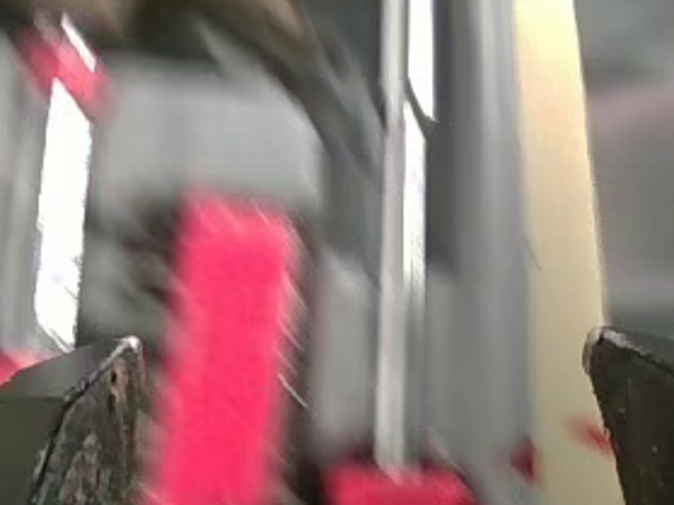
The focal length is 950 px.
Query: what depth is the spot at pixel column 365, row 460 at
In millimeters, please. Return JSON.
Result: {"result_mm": 140}
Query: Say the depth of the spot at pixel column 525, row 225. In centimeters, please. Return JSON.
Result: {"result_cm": 16.1}
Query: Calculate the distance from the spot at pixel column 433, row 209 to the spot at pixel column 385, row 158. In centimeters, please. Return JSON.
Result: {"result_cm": 1.2}
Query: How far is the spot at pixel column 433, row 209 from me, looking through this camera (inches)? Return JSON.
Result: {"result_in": 6.2}
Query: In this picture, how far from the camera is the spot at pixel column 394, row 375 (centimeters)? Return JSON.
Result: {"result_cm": 14.8}
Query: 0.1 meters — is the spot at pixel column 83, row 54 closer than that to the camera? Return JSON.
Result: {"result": false}
